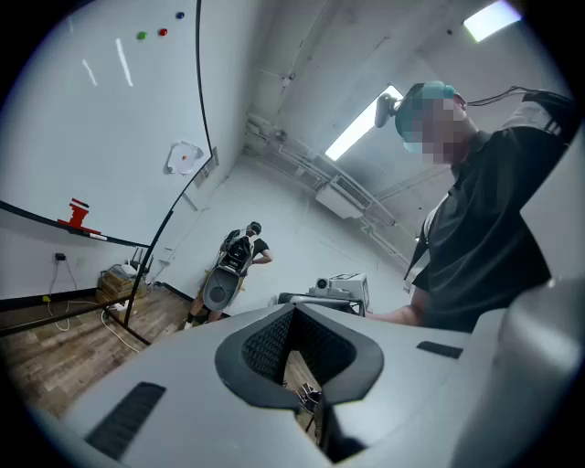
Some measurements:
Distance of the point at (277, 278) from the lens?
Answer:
Roughly 2.51 metres.
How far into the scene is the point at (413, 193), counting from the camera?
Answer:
About 2.05 metres.
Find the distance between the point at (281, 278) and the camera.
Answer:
The depth is 2.53 metres.
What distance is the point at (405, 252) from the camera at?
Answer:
Roughly 3.32 metres from the viewpoint.
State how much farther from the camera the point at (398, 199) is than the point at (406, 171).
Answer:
About 0.56 metres.
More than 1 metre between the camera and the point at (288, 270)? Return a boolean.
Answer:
True
